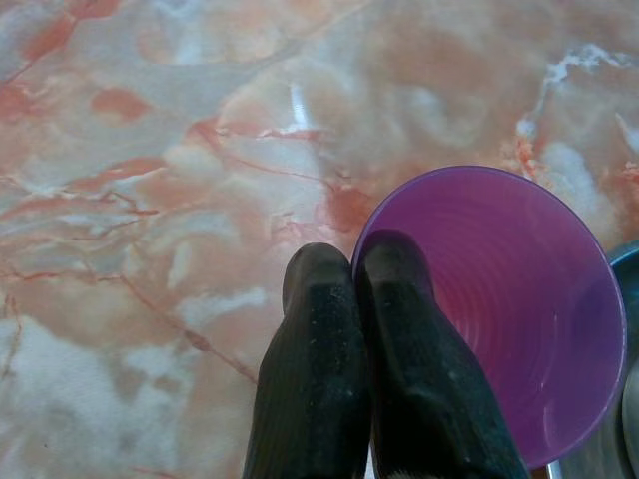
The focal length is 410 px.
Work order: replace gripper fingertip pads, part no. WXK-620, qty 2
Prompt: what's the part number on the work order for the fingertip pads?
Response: The part number is WXK-620.

Prompt: How far off is the surface at (330, 223) from whoever took this picture, in cm? Just the number.
Response: 20.1

Prompt: From the camera, how far is the surface at (179, 337), in cm? Just the number.
Response: 17.2

Prompt: Between the surface at (330, 223) and the surface at (616, 101), what's the distance, in cm? Just the number.
Response: 21.0

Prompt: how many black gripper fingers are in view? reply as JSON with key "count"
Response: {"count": 2}

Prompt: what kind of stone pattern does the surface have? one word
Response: Marble

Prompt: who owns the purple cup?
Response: Can't tell who owns it from the photo.

